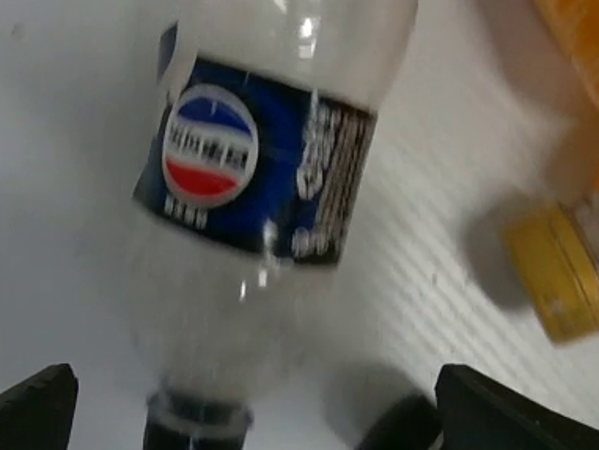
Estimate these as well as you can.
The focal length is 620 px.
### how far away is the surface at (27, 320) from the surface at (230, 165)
0.105m

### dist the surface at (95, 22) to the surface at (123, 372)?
0.112m

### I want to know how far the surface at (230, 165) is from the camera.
0.141m

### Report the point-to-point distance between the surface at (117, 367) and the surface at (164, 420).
0.042m

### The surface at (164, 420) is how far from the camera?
0.168m

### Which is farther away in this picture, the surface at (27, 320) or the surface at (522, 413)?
The surface at (27, 320)

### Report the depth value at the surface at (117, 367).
0.202m

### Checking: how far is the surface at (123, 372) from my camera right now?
0.202m

